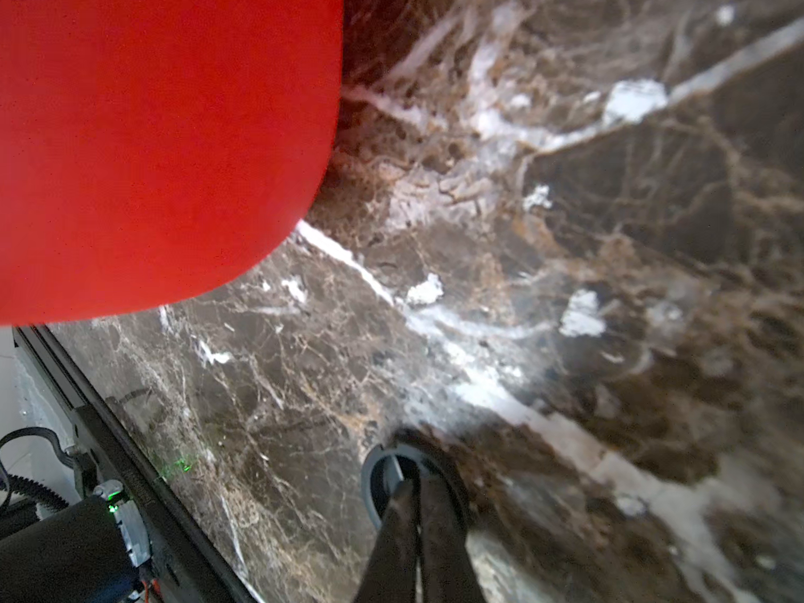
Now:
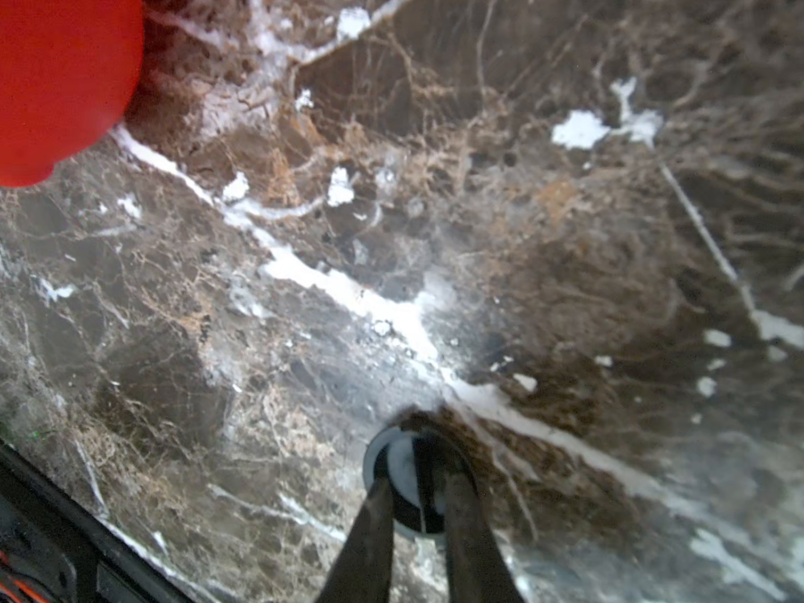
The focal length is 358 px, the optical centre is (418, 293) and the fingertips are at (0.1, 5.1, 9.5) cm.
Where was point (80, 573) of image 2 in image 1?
out of view
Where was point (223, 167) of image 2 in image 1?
[410, 265]
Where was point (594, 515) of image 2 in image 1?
out of view
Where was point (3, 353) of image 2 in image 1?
[162, 397]
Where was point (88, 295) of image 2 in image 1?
[244, 367]
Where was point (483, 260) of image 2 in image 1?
out of view
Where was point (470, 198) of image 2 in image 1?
out of view
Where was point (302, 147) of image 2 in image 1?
[527, 257]
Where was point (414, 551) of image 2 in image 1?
out of view
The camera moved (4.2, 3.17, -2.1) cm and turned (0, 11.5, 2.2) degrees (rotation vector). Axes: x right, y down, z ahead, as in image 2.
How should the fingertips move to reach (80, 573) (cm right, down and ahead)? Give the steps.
Same point in image 1: out of view, so can't triangulate
Depth ≈ 18.8 cm
Right of the camera ≈ -17.8 cm
Down from the camera ≈ 13.8 cm
Offset = (right, down, depth) - fingertips = (-17.8, 13.8, 18.8) - (0.1, 5.1, 9.5) = (-17.9, 8.7, 9.3) cm
If I closed now, would that point be between the fingertips? no
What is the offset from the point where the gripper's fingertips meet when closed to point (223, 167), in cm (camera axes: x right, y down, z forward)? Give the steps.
Same point in image 1: (410, 265)
Lens distortion: small
With the camera's turn undone = (410, 265) rotated by (0, -11.5, -2.2) degrees = (336, 266)
Shift in x = 336 - 223 = 113 px
Pixels from centre = 336 - 418 = -82 px
Depth = (focal length × move right - pixels from centre × move ahead) / shift = (358 × 4.2 - (-82) × (-2.1)) / 113 = (1503.6 - 172.2) / 113 = 1331.4 / 113 = 11.8 cm
Right of the camera ≈ -6.4 cm
Down from the camera ≈ -3.9 cm
Offset = (right, down, depth) - fingertips = (-6.4, -3.9, 11.8) - (0.1, 5.1, 9.5) = (-6.5, -9.0, 2.3) cm
If I closed now, would that point be between the fingertips? no
